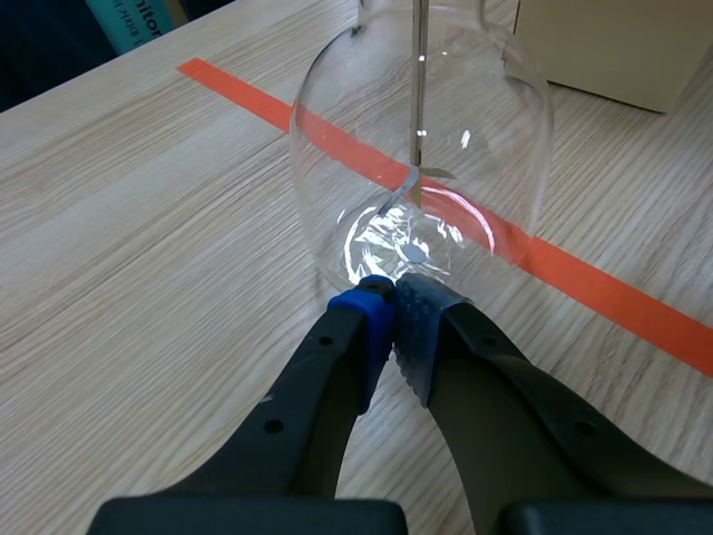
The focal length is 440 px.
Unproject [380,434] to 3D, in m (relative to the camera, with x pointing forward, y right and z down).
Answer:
(0.153, 0.007, 0.055)

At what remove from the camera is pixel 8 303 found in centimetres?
20.6

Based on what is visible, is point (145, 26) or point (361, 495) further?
point (145, 26)

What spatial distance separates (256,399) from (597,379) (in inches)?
4.90

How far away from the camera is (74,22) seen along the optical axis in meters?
0.36

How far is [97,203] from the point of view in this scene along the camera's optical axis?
0.24 m

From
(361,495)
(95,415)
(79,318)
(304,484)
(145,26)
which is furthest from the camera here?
(145,26)

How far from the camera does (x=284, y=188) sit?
232 mm

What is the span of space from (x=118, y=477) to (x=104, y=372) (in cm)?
4.5

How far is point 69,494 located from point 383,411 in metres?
0.11

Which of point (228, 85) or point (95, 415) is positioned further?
point (228, 85)

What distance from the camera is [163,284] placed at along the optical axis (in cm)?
20.2

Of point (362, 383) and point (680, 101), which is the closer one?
point (362, 383)

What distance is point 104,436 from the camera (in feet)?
0.53

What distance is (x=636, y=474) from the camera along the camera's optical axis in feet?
0.19

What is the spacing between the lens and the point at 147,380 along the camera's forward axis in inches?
6.86

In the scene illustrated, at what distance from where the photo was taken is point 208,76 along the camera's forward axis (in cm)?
31.2

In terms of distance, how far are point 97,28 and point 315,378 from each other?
0.44m

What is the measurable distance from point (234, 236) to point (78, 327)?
0.08 metres

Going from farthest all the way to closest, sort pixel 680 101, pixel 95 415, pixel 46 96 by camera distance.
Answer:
pixel 46 96 > pixel 680 101 > pixel 95 415

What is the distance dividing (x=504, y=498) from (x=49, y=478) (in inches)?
6.34

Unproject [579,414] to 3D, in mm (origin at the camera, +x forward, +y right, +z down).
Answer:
(69, 35, 22)

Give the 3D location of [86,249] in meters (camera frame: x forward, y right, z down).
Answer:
(0.222, -0.140, -0.014)
